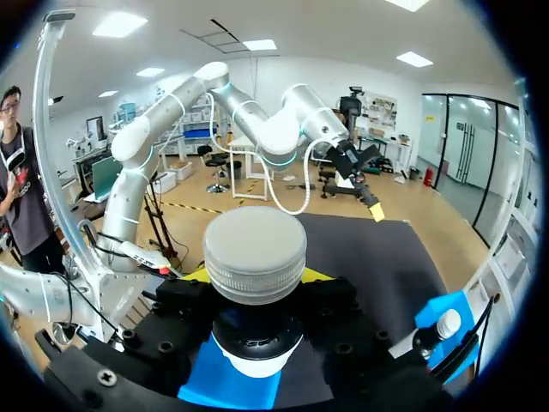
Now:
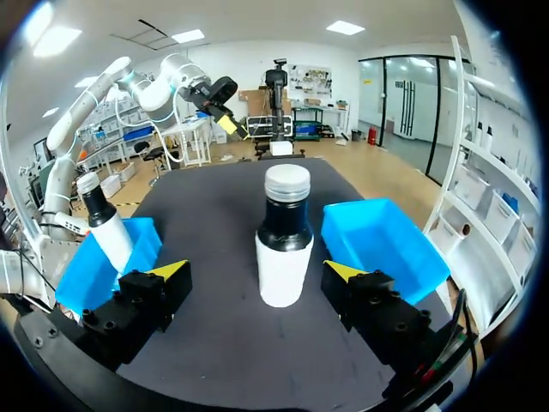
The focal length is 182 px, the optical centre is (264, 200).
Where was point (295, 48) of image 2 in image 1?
[365, 73]
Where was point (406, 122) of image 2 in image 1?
[462, 167]
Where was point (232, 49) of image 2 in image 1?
[302, 65]
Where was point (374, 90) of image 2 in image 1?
[435, 128]
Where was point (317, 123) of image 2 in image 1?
[380, 156]
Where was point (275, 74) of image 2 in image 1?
[350, 102]
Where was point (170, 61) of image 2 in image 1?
[298, 94]
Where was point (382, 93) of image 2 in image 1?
[443, 133]
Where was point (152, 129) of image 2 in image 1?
[214, 131]
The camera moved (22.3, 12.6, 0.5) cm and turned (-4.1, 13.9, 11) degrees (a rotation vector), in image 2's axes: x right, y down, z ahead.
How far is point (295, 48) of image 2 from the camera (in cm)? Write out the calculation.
Match in image 1: (365, 73)
Lens distortion: too large to triangulate
Depth by eye ≈ 314.5 cm
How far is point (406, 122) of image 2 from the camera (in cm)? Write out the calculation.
Match in image 1: (462, 167)
Lens distortion: too large to triangulate
Depth by eye ≈ 263.0 cm
